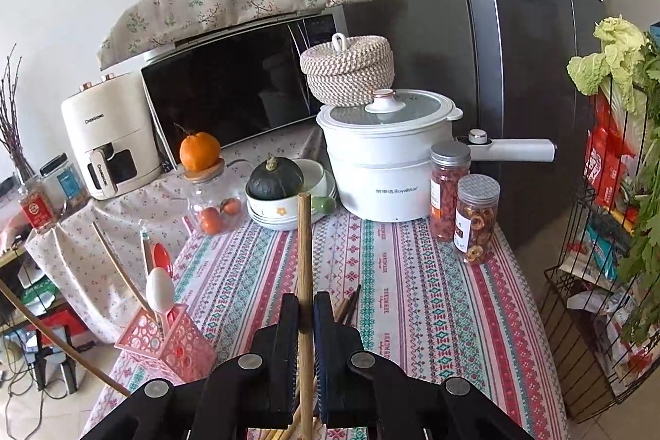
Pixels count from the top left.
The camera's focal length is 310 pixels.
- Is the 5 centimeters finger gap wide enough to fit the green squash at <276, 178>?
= no
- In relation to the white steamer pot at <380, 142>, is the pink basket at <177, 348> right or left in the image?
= left
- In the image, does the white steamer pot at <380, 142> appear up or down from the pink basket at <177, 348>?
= up
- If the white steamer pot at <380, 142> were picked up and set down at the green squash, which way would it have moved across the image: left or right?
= left
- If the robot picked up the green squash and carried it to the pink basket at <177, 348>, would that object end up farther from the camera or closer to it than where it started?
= closer
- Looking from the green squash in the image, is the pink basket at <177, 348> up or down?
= down
